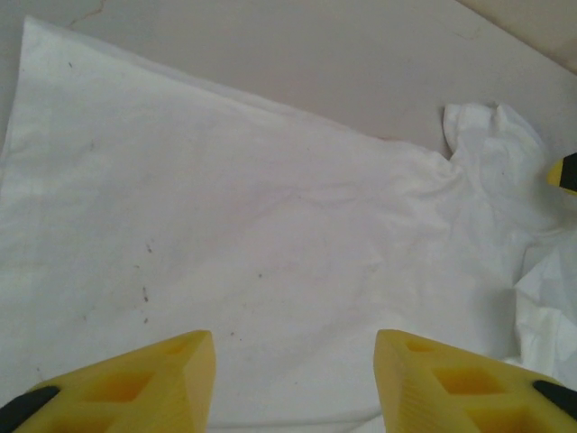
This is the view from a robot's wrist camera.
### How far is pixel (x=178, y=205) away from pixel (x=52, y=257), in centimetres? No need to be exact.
8 centimetres.

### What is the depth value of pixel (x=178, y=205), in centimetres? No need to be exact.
25 centimetres.

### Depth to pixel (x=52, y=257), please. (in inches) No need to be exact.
8 inches.

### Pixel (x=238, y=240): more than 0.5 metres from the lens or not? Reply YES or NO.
NO.

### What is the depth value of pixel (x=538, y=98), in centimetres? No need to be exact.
54 centimetres.

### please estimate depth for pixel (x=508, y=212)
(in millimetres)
423 millimetres.

